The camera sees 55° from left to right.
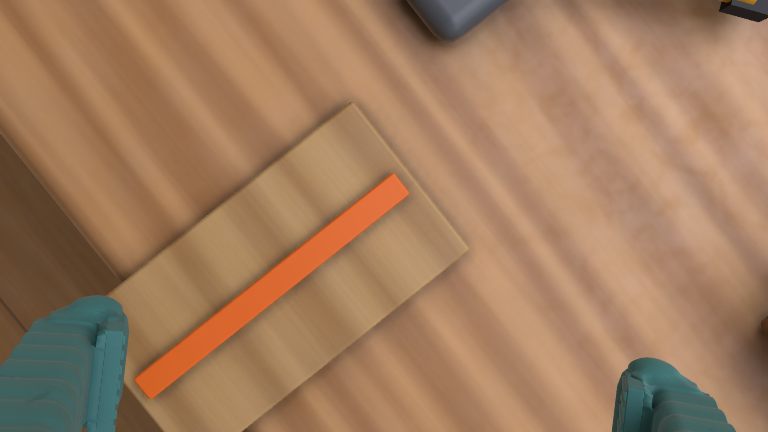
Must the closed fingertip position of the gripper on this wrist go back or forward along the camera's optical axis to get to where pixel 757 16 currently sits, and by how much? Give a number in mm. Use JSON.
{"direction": "forward", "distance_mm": 225}

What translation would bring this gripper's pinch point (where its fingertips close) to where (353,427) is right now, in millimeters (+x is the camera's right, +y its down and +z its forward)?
(-18, 91, 258)

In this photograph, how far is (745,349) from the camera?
559mm

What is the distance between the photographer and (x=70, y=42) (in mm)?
545

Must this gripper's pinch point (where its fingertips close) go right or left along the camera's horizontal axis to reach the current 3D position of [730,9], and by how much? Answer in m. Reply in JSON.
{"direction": "right", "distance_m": 0.250}

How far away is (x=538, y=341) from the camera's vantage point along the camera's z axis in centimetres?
55.6

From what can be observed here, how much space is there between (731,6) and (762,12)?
21 millimetres

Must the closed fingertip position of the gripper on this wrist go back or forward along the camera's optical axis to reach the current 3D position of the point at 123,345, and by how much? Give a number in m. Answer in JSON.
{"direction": "back", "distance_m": 0.034}

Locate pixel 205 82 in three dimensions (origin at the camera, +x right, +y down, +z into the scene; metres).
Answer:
(-0.133, -0.099, 0.548)

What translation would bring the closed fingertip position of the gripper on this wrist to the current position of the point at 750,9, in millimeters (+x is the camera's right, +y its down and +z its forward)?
(260, -211, 217)

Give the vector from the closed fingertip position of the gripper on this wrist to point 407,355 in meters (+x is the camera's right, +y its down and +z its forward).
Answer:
(0.023, 0.037, 0.258)

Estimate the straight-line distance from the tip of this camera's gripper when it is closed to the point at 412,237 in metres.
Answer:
0.251

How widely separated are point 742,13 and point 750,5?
0.41 inches

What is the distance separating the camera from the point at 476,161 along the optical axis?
553 millimetres

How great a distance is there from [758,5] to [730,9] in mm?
18

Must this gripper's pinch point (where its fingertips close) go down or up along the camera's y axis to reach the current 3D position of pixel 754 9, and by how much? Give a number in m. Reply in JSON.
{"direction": "up", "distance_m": 0.211}

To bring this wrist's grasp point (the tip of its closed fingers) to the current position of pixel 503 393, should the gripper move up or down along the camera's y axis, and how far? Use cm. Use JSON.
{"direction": "down", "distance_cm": 6.6}

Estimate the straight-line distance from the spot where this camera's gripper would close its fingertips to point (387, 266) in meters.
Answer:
0.246

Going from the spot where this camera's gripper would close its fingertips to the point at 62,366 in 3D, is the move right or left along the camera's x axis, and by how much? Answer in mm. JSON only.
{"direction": "left", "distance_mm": 84}

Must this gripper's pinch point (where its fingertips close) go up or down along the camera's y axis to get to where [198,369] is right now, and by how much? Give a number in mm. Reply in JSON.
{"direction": "down", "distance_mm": 44}
